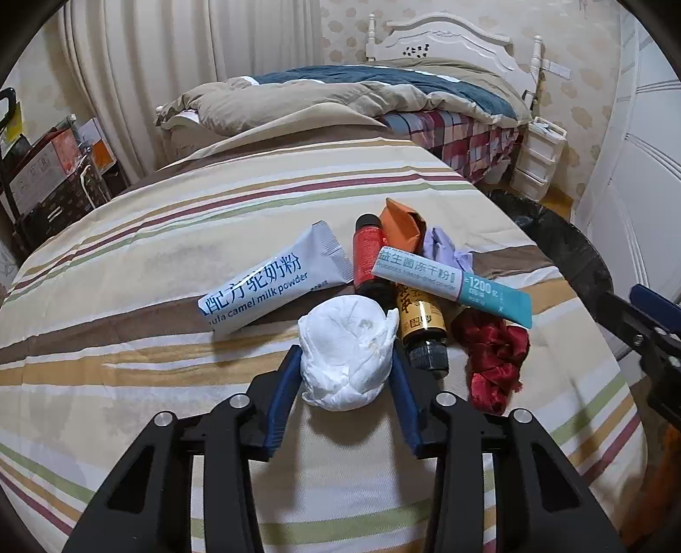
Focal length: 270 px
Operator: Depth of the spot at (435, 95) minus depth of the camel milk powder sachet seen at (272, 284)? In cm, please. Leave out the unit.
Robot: 43.1
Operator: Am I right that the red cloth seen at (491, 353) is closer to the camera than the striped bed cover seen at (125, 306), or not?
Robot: yes
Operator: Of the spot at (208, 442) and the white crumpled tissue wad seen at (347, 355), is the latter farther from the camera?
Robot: yes
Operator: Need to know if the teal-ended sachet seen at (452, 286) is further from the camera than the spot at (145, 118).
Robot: no
